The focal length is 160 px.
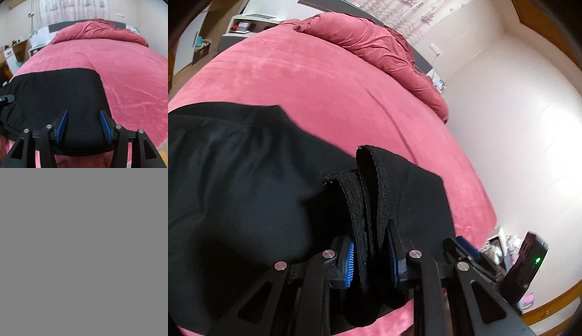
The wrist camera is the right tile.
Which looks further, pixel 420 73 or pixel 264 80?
pixel 420 73

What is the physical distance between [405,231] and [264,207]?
0.169 m

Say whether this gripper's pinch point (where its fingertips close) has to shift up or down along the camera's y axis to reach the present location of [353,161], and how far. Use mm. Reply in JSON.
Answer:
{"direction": "up", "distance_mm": 59}

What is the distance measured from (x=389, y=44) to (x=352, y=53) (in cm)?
37.9

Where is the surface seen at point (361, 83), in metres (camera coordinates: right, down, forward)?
(-0.035, -0.341, 0.486)

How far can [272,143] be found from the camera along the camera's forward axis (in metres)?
0.159

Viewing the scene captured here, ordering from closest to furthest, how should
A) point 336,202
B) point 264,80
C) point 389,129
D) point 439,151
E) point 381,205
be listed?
1. point 381,205
2. point 336,202
3. point 264,80
4. point 389,129
5. point 439,151

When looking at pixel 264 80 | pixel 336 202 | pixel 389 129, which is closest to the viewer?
pixel 336 202

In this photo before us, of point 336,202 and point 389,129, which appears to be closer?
point 336,202

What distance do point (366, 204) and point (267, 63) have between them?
15.72 inches

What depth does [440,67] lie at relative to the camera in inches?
74.56

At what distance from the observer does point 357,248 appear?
8.8cm

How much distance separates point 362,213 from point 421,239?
0.143 m

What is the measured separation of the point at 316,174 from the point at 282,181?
4.0 cm

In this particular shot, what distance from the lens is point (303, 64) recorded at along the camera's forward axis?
1.058 feet

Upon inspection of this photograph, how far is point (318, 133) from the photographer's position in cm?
22.5

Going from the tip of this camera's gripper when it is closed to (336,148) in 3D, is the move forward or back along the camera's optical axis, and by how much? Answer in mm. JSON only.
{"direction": "forward", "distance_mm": 73}

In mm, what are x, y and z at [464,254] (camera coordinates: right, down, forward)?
(131, 104, 178)

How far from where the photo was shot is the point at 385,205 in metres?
0.110

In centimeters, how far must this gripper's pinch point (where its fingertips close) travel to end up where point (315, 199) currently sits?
6.7

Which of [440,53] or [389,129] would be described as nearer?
[389,129]

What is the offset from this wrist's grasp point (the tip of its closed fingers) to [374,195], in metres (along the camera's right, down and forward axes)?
(0.002, -0.023, -0.019)

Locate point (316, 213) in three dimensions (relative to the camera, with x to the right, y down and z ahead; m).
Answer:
(-0.056, 0.034, 0.153)

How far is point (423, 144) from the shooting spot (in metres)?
0.504

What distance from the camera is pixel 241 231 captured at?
99mm

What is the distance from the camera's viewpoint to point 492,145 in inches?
63.69

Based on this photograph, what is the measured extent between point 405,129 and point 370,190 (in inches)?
15.78
